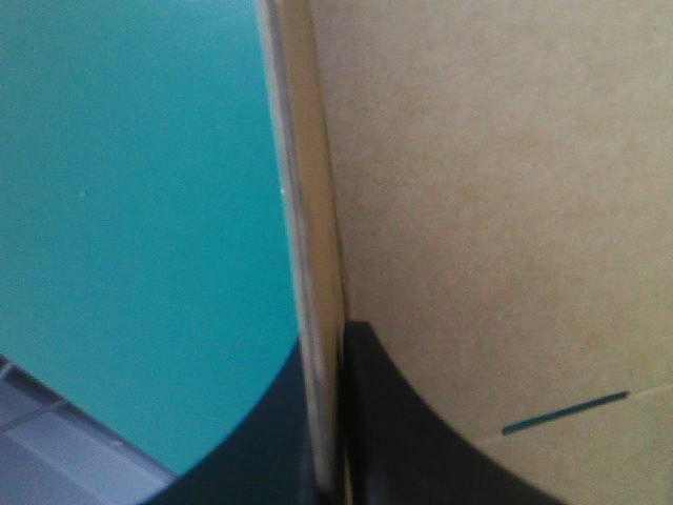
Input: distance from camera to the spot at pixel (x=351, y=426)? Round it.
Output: 4 inches
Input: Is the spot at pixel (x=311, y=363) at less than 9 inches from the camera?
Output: yes
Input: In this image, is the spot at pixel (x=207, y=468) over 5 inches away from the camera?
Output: no
